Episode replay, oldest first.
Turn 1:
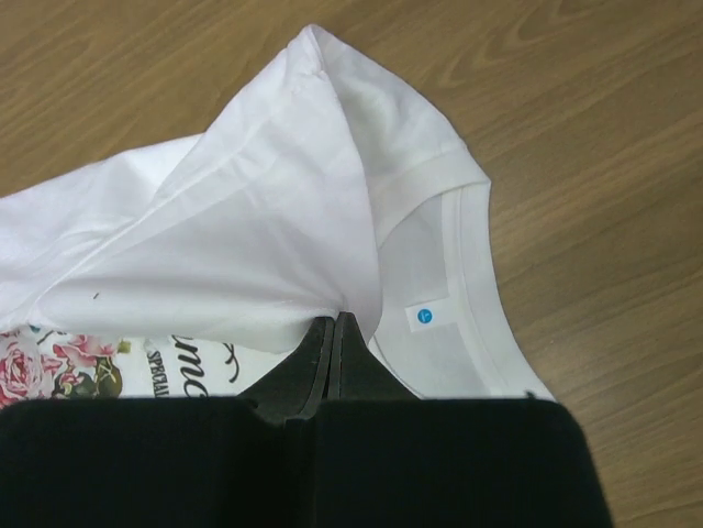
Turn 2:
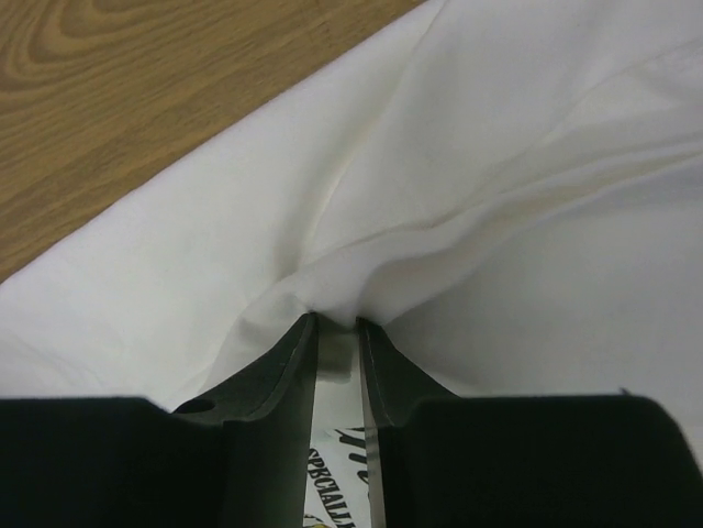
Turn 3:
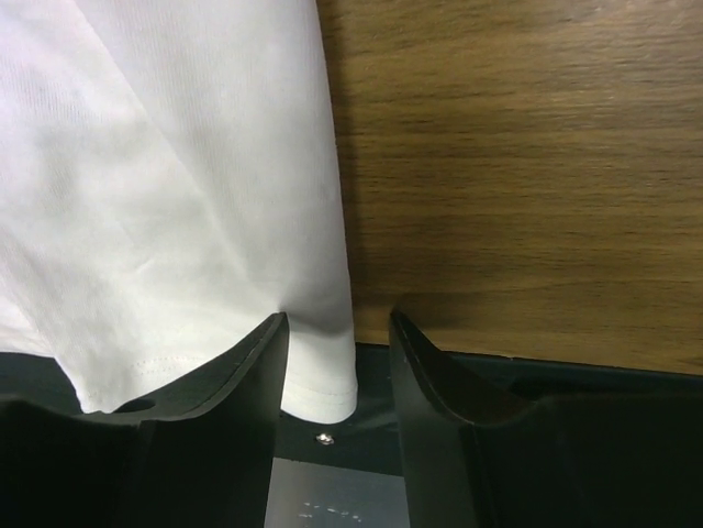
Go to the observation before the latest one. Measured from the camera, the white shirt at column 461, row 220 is 5.2 inches away.
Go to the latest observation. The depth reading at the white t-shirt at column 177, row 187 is 4.7 inches.
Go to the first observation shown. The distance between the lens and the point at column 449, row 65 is 10.4 inches.
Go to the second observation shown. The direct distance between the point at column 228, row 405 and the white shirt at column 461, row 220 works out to 3.5 inches.
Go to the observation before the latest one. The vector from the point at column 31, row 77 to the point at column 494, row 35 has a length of 7.1 inches.
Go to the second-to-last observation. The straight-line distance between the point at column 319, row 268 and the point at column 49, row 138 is 5.2 inches.
